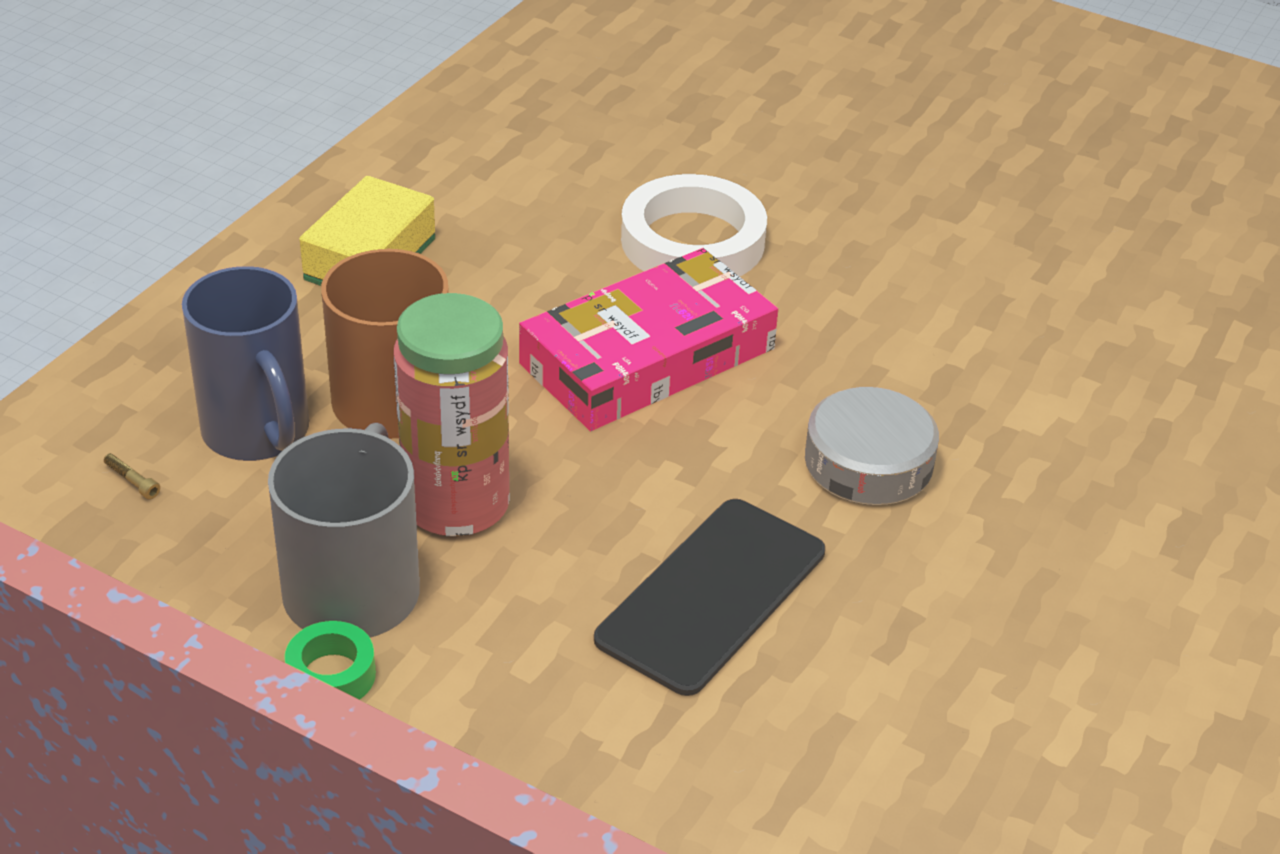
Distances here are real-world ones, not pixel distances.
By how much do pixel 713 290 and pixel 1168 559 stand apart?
35.9 centimetres

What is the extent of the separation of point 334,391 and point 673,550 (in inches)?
9.99

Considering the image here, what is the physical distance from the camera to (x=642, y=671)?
1153 millimetres

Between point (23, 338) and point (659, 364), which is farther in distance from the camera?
point (23, 338)

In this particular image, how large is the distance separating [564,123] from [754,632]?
22.52 inches

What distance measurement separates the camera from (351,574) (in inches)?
44.54

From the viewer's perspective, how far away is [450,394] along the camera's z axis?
1152 mm

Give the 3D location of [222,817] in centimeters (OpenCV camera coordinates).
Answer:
(-13.8, 12.9, 65.0)

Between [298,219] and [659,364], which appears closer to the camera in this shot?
[659,364]

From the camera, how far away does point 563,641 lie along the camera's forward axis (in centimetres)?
117.4

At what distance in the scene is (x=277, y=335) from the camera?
122.8 centimetres

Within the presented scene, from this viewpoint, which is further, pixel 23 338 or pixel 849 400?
pixel 23 338

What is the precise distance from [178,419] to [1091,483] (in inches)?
23.85

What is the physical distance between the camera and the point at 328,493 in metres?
1.194

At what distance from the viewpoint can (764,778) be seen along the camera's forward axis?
1102 mm

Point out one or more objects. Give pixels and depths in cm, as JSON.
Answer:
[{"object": "phone", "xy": [709, 596], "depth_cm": 119.4}, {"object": "can", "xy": [871, 445], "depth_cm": 126.3}]

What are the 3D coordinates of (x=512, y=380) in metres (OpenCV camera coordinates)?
(-0.088, -0.032, 1.353)

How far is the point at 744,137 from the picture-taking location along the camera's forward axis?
62.69 inches
